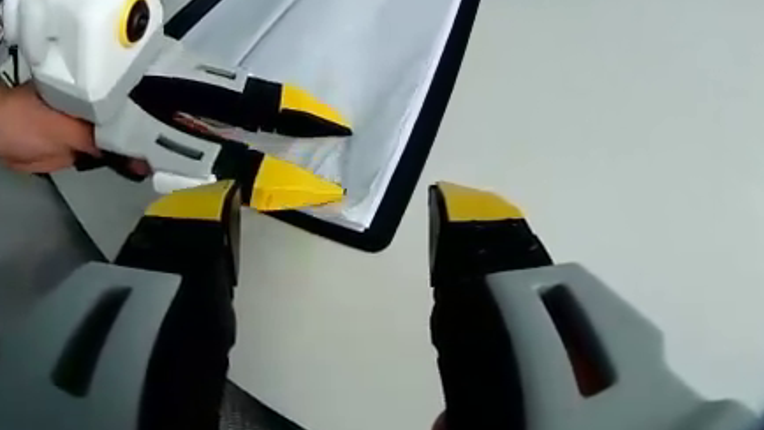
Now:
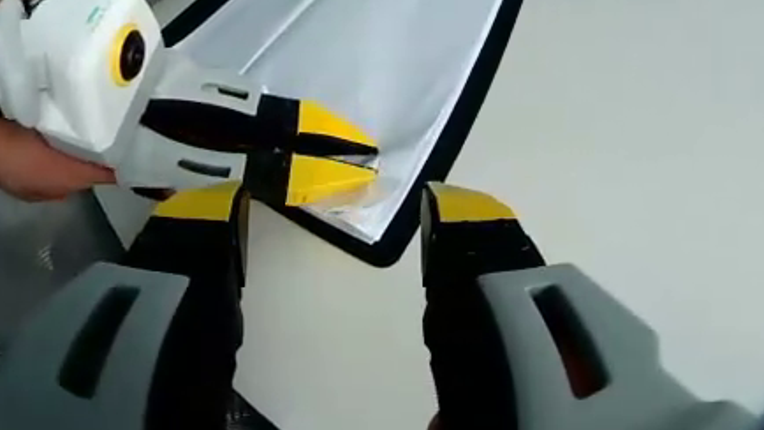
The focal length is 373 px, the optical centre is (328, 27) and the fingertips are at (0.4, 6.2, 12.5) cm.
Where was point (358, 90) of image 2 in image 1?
[331, 91]
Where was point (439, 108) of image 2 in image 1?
[408, 105]
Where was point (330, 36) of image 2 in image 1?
[298, 46]
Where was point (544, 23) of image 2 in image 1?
[504, 21]
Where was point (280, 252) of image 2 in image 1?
[272, 252]
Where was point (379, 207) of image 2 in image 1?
[364, 194]
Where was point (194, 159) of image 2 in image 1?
[172, 138]
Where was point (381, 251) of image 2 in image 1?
[371, 237]
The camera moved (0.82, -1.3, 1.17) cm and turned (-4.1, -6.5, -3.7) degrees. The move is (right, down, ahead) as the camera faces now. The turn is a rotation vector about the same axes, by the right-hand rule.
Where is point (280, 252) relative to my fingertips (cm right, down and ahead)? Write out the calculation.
In image 1: (272, 252)
Lens distortion: large, but it has little effect on this depth
Without the rotation = (272, 252) rotated by (4.1, 6.5, 3.7) degrees = (303, 212)
Parallax in y = 212 - 252 = -40 px
Pixels from centre = 212 - 27 = 185 px
Depth = (focal length · move down - pixels from centre · move ahead) / parallax = (373 · (-1.3) - 185 · 1.17) / (-40) = (-484.9 - 216.45) / (-40) = -701.35 / (-40) = 17.5 cm
Right of the camera ≈ -2.6 cm
Down from the camera ≈ 12.3 cm
From the fingertips = (right, down, depth) - fingertips = (-2.6, 12.3, 17.5) - (0.4, 6.2, 12.5) = (-3.0, 6.1, 5.0) cm
Between the fingers? no
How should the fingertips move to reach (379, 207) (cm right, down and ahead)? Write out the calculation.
In image 1: (364, 194)
Lens distortion: large, but it has little effect on this depth
Without the rotation = (364, 194) rotated by (4.1, 6.5, 3.7) degrees = (396, 168)
Parallax in y = 168 - 207 = -39 px
Pixels from centre = 168 - 27 = 141 px
Depth = (focal length · move down - pixels from centre · move ahead) / parallax = (373 · (-1.3) - 141 · 1.17) / (-39) = (-484.9 - 164.97) / (-39) = -649.87 / (-39) = 16.7 cm
Right of the camera ≈ 2.5 cm
Down from the camera ≈ 8.8 cm
From the fingertips = (right, down, depth) - fingertips = (2.5, 8.8, 16.7) - (0.4, 6.2, 12.5) = (2.1, 2.6, 4.2) cm
Between the fingers? no
